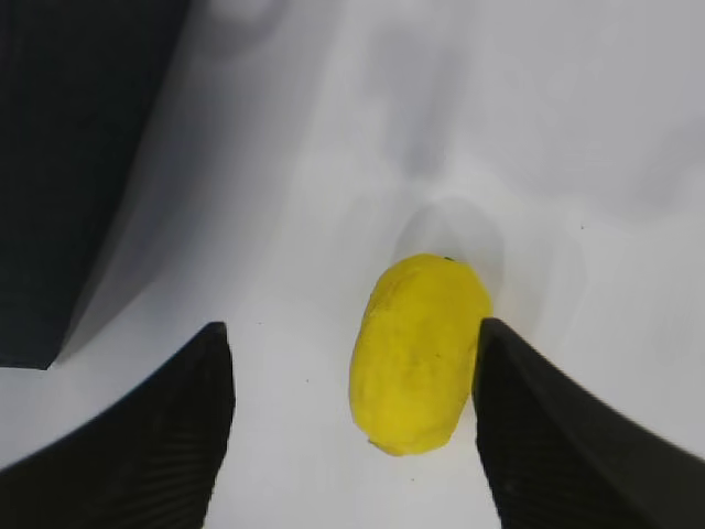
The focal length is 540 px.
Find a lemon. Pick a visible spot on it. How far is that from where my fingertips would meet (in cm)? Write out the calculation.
Where the fingertips would meet: pixel (349, 357), depth ≈ 12.1 cm
Lemon: pixel (419, 353), depth ≈ 17.1 cm
Ahead = object depth − fingertip depth = 17.1 − 12.1 = 5.0 cm
Right of the fingertips ≈ 2.2 cm
Down from the fingertips ≈ 0.9 cm
Straight-line distance = √(ahead² + right² + down²) = √(5.0² + 2.2² + 0.9²) = 5.5 cm
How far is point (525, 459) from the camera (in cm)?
8.9
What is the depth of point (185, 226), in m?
0.263
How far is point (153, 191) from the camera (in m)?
0.272
